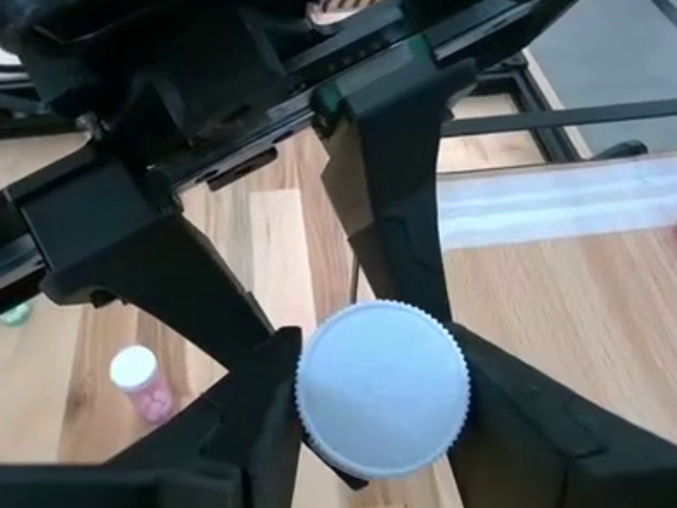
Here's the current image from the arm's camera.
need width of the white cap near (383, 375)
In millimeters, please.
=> Something like 26 mm.
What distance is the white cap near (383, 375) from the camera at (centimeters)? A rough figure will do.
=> It's 8 cm away.
